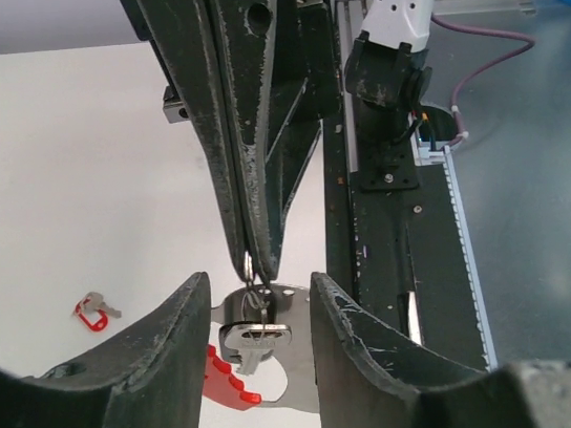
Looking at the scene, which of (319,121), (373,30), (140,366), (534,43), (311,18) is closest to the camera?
(140,366)

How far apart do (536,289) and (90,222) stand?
1.750 feet

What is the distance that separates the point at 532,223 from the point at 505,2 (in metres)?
0.431

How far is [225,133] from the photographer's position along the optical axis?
14.2cm

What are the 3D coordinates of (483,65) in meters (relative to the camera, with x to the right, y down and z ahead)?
(0.289, -0.217, 0.679)

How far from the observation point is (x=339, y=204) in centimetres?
57.5

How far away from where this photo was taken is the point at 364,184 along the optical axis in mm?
567

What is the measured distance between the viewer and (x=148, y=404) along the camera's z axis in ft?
0.216

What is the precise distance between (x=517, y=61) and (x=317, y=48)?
2.042 feet

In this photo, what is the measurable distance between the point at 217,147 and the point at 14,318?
1.632 feet

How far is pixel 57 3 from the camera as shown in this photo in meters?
0.790

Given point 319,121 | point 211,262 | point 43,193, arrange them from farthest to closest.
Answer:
point 43,193, point 211,262, point 319,121

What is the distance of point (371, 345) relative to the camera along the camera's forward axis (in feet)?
0.284

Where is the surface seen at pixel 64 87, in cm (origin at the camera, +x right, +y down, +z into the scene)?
(-37.0, -21.2, 74.0)

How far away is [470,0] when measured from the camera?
768mm

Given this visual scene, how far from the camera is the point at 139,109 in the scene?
694mm

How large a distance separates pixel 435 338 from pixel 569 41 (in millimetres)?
521

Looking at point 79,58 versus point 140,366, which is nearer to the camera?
point 140,366

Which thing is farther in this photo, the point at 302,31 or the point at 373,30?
the point at 373,30

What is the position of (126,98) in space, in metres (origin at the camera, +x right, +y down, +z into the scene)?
(-0.254, -0.185, 0.711)

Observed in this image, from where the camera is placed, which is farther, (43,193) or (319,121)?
(43,193)

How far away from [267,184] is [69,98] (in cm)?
69.5

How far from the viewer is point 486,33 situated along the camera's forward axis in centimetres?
71.7
